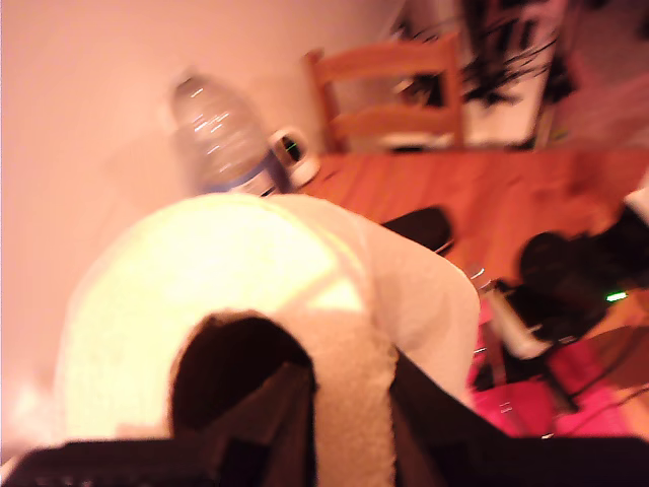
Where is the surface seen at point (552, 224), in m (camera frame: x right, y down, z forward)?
(0.337, -0.037, 0.704)

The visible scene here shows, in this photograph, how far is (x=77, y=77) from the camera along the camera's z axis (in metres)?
0.654

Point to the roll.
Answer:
[233, 304]

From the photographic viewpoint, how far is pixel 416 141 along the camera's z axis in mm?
1219

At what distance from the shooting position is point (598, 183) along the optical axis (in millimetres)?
719

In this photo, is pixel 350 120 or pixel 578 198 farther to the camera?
pixel 350 120

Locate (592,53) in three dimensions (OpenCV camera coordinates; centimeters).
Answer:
(115.1, -86.3, 202.9)

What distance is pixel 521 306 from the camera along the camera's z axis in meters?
0.458

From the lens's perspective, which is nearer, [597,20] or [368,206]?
[368,206]

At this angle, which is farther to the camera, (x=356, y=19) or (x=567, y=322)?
(x=356, y=19)

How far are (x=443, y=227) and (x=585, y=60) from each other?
1781 mm

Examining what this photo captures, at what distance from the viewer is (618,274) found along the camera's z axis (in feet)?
1.414

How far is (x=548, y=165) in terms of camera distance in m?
0.779

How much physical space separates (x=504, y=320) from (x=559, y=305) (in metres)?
0.055

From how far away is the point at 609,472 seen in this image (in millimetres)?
53

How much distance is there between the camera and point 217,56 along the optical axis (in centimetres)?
86.9

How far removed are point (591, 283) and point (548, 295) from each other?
0.040 meters

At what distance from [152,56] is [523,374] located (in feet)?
2.356
